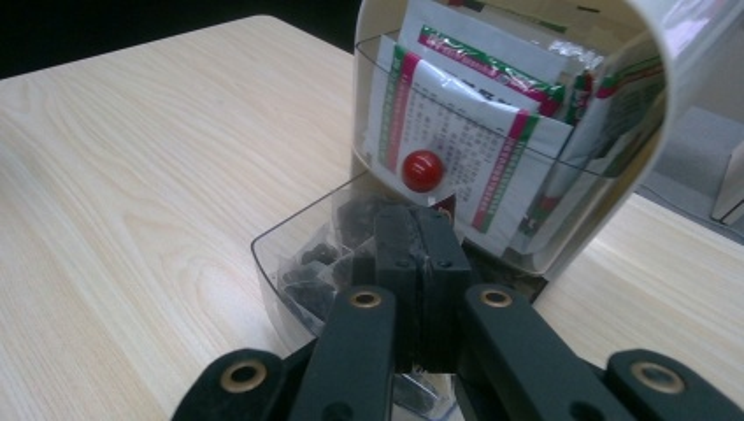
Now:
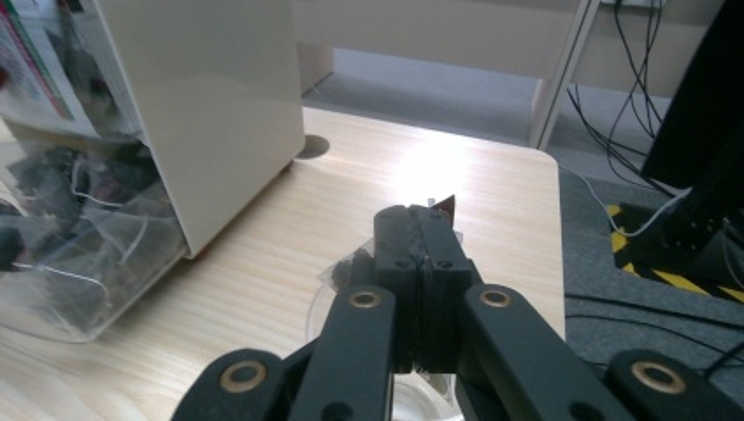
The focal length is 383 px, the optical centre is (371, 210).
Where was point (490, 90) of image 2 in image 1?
[678, 123]
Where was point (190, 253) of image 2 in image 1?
hidden
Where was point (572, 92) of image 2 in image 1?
out of view
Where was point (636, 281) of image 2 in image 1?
out of view
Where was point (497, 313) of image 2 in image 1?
on the gripper
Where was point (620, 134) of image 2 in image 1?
out of view
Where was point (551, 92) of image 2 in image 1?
out of view
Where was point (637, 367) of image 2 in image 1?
on the gripper
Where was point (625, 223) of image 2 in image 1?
out of view
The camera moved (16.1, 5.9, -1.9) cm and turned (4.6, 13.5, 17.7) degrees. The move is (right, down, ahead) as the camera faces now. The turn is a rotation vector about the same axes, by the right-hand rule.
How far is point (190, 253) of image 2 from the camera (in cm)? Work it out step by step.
In image 1: hidden, so can't triangulate
Estimated depth: about 24.8 cm
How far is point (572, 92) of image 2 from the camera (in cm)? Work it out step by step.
In image 1: out of view, so can't triangulate
Estimated depth: about 184.3 cm
